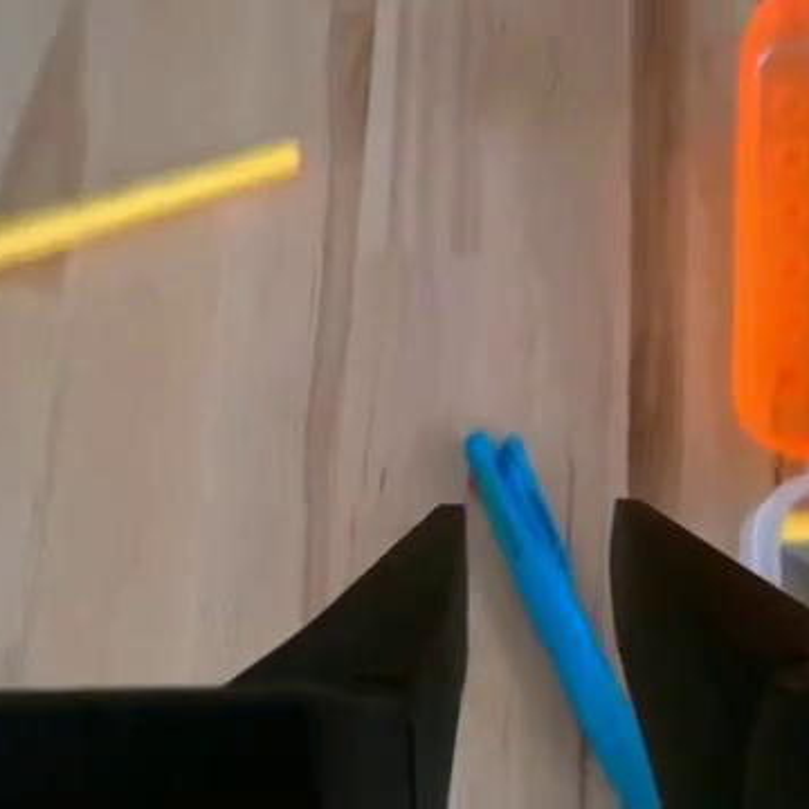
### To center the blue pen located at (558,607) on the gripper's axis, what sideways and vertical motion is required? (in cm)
It's 1.5 centimetres right and 6.6 centimetres down.

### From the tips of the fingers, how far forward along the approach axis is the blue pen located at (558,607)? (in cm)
7.2 centimetres ahead.

